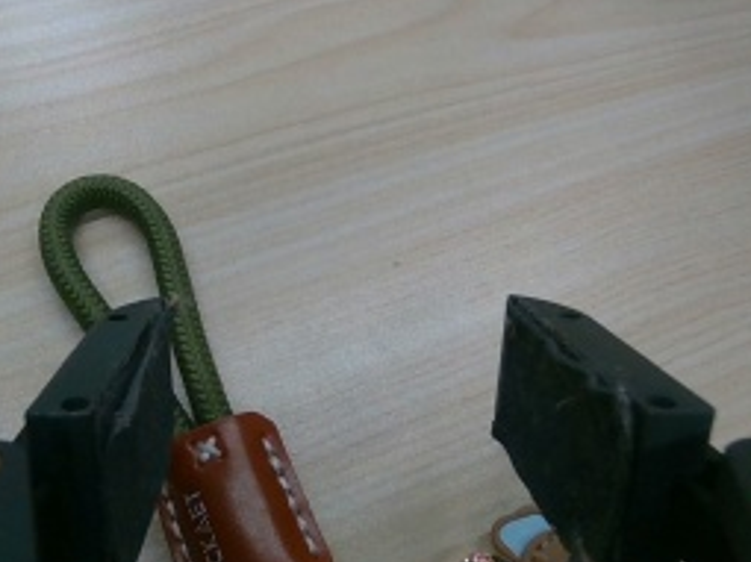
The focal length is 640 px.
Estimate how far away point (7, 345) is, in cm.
13.2
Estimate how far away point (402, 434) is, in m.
0.131
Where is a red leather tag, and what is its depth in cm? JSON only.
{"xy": [251, 560], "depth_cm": 10.4}
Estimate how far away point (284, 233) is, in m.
0.150
